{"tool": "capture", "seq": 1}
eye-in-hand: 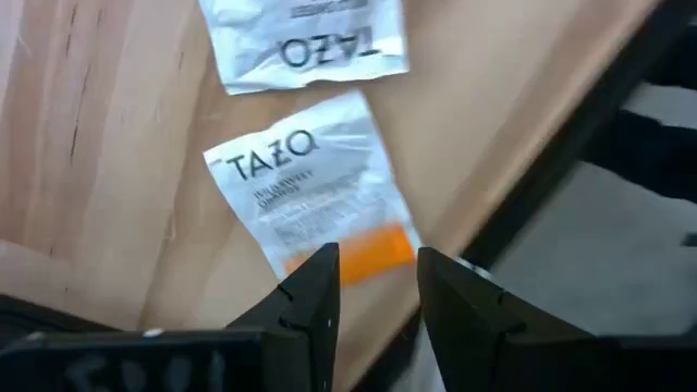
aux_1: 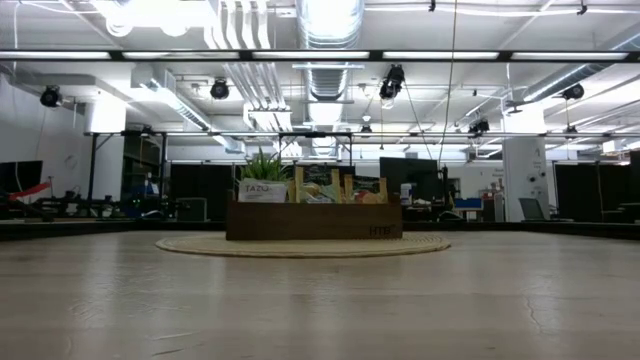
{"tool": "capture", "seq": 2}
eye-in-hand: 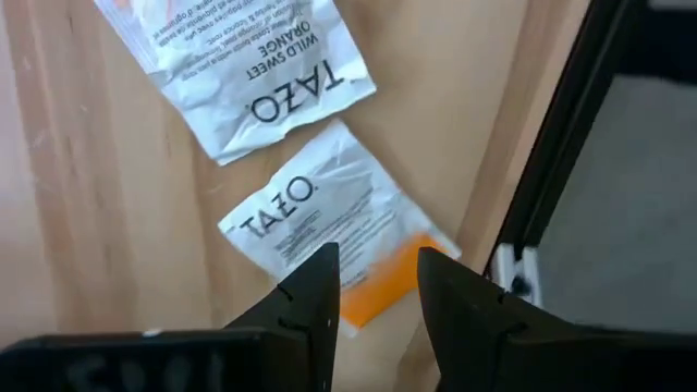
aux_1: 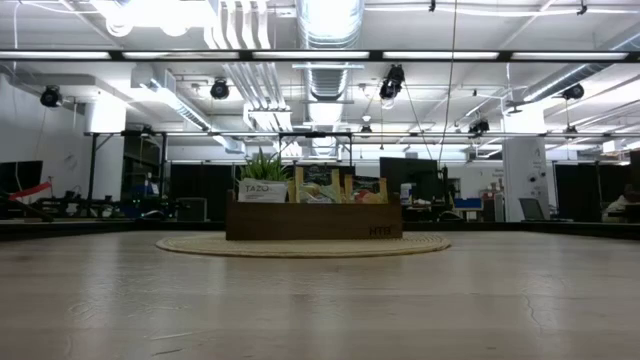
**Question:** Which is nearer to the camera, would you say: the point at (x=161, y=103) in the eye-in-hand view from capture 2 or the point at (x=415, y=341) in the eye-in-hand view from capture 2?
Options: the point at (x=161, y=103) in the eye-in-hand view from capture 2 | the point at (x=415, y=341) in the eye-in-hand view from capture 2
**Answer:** the point at (x=161, y=103) in the eye-in-hand view from capture 2

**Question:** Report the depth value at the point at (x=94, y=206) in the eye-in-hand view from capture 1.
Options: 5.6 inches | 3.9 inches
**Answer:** 5.6 inches

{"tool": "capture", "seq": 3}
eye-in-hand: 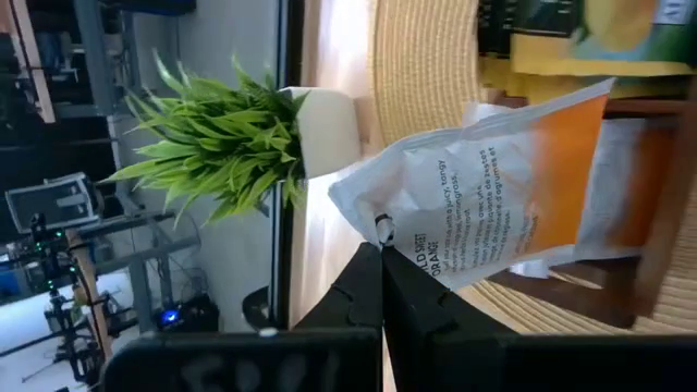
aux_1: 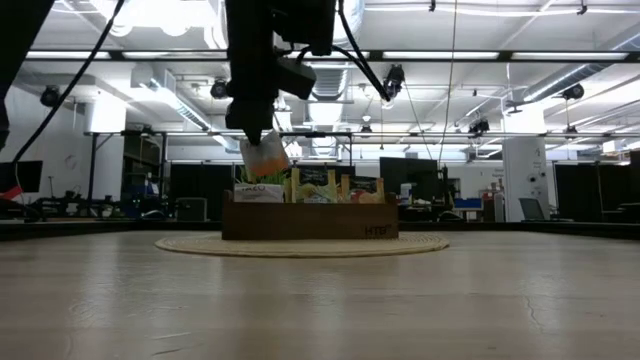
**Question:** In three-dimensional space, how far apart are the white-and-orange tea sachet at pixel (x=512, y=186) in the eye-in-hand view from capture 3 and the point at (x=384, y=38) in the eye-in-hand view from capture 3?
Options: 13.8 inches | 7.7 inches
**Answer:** 7.7 inches

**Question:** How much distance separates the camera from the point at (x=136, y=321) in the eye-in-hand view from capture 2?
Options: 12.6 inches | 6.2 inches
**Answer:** 6.2 inches

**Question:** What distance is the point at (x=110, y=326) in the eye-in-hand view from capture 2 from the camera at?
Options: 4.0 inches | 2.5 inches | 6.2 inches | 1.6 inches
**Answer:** 6.2 inches

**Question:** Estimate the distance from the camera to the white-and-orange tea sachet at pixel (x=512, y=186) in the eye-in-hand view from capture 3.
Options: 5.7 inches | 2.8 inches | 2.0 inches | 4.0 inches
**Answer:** 4.0 inches

